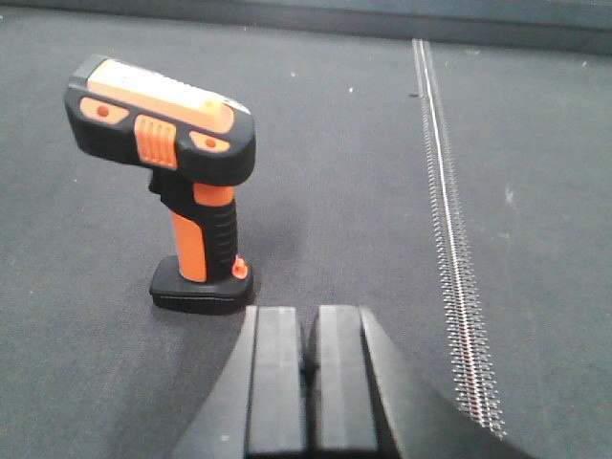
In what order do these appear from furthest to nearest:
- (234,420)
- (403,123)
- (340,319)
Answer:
(403,123) → (340,319) → (234,420)

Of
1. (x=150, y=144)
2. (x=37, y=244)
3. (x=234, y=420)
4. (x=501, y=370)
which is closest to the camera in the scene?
(x=234, y=420)

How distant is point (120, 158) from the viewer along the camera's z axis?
27.0 cm

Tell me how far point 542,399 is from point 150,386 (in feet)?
0.878

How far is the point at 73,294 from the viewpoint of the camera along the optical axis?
383 mm

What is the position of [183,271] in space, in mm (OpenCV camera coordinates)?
(-92, 44, 361)

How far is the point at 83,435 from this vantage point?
29.9cm

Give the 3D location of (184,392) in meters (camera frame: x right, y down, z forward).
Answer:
(-0.081, 0.121, 0.323)

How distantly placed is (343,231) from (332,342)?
1.166 feet

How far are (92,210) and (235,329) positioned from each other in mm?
204

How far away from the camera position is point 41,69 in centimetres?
69.5

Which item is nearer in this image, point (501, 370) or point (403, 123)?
point (501, 370)

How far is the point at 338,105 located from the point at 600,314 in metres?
0.395

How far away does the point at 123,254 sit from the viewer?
0.419m

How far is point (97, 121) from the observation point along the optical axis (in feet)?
0.836

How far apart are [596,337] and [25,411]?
1.346 ft

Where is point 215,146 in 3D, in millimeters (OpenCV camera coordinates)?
(-51, -39, 274)

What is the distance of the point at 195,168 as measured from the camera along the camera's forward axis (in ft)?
0.906

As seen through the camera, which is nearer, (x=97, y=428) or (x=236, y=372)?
(x=236, y=372)

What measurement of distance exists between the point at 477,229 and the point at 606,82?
0.441 metres

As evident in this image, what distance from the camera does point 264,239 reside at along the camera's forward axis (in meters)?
0.442

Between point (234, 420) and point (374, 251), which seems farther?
point (374, 251)

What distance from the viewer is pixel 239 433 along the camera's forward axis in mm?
72
